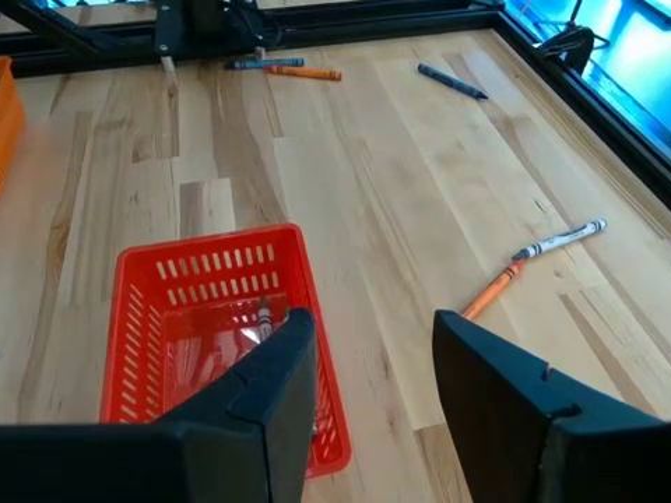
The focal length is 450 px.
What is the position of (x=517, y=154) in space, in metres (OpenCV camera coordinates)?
(0.175, -0.093, 0.430)

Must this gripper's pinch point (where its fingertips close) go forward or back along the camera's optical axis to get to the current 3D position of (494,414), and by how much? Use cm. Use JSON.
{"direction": "back", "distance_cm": 3.6}

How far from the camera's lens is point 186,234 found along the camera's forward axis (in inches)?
14.35

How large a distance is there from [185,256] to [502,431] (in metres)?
0.251

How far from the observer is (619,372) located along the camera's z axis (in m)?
0.289

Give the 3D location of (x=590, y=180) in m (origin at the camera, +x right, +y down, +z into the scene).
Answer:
(0.232, -0.064, 0.406)

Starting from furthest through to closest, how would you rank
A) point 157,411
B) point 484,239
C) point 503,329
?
1. point 484,239
2. point 503,329
3. point 157,411

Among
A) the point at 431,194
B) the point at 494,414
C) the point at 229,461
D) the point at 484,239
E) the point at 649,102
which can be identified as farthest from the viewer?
the point at 649,102

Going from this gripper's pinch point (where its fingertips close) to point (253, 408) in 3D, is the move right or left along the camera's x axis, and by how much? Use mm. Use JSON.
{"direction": "left", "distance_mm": 22}

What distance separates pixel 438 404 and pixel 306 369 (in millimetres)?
220

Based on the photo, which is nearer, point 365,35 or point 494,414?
point 494,414

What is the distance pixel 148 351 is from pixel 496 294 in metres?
0.239

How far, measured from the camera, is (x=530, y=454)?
6.2 cm

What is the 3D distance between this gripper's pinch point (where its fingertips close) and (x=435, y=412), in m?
0.189

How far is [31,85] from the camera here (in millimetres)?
502

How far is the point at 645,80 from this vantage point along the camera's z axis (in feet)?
7.172

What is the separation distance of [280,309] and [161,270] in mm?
82

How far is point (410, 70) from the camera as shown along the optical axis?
526 mm

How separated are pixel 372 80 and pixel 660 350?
381 millimetres

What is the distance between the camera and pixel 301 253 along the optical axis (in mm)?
278

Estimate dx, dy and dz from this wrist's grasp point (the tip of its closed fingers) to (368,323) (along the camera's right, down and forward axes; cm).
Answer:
(1.1, 3.1, 20.4)

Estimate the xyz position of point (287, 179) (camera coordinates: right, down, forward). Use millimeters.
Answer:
(-43, -65, 406)

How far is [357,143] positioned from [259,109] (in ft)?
0.378

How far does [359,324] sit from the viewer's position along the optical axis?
0.312 metres

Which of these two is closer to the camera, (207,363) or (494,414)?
(494,414)

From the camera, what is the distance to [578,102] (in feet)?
1.554

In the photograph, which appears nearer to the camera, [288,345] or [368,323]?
[288,345]
